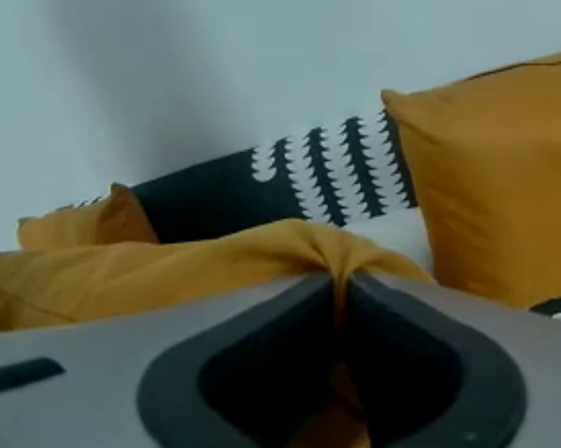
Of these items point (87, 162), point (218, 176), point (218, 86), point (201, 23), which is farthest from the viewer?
point (87, 162)

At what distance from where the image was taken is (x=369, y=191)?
0.491 m

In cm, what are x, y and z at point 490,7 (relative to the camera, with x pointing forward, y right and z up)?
(29.9, 30.0, 29.6)

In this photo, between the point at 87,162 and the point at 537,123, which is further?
the point at 87,162

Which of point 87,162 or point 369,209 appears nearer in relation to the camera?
point 369,209

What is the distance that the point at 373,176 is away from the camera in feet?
1.561

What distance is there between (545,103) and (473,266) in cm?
22.1

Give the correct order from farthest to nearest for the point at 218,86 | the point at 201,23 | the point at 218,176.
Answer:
the point at 218,176, the point at 218,86, the point at 201,23

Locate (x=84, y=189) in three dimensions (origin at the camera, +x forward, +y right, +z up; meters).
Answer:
(0.765, -0.502, 0.061)

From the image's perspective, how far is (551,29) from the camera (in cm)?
29.4

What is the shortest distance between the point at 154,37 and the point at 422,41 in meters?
0.439

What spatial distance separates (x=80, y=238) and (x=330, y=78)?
21.61 inches

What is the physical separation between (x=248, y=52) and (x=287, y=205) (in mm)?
268

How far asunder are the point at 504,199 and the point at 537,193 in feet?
0.121

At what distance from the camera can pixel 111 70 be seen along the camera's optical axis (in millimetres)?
503

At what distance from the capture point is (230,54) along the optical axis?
44.2cm

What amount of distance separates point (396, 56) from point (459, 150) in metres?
0.215

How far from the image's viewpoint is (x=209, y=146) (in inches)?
23.20

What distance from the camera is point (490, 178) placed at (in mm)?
275

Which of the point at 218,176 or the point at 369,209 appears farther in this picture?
the point at 218,176

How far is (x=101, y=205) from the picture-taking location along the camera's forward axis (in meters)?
0.560

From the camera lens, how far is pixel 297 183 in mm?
525

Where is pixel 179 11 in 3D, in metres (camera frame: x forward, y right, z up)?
(0.402, -0.174, 0.314)
